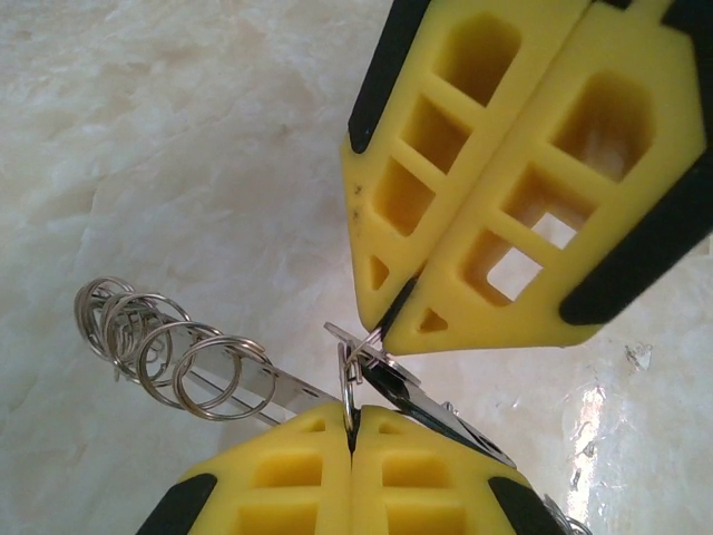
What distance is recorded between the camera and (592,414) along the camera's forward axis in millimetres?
221

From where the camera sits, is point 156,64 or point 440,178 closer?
point 440,178

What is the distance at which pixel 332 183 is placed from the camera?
29.5 centimetres

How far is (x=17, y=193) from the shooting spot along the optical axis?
0.285 metres

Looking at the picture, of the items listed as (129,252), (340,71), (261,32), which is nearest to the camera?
(129,252)

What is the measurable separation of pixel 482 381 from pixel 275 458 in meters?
0.178

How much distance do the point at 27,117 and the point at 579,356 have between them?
0.408 meters

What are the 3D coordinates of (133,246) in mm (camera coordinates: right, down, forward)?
(-132, -15, 266)

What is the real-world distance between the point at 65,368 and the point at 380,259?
220mm

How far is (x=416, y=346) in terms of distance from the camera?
0.078 meters

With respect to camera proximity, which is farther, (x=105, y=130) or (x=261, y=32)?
(x=261, y=32)

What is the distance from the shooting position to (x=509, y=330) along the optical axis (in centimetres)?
6.5

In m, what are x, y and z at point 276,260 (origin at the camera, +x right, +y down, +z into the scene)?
(-0.043, -0.007, 0.264)

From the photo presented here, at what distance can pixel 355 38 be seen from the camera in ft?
1.255

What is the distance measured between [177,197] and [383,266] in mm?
241

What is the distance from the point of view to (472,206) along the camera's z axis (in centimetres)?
6.5

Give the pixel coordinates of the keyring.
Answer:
[167,357]

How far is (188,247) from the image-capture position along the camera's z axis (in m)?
0.267
